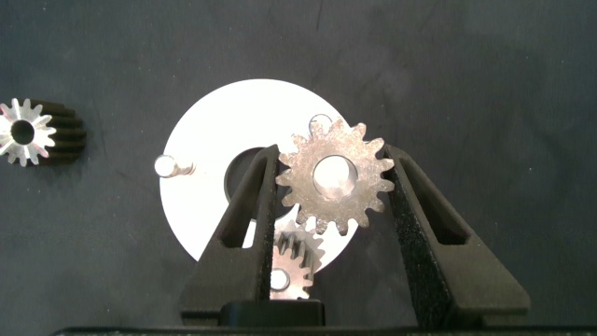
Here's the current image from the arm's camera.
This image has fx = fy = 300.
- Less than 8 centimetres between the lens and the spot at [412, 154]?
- No.
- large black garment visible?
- No.
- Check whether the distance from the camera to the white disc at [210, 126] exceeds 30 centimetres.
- No.
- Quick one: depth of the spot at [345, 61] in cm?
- 19.6 centimetres.
